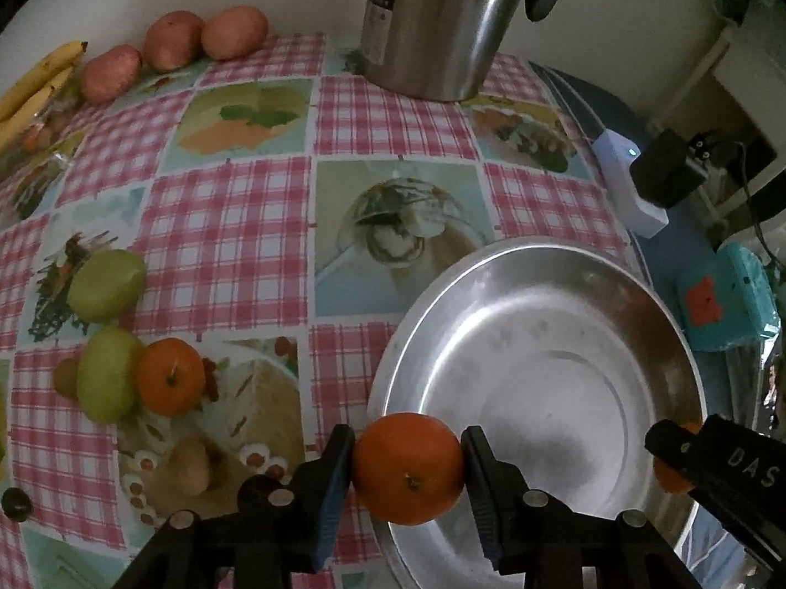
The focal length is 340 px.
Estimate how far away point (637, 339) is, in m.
0.200
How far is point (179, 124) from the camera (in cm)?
19.4
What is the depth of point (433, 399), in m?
0.171
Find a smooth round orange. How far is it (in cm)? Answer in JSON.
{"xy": [408, 475], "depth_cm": 9.3}
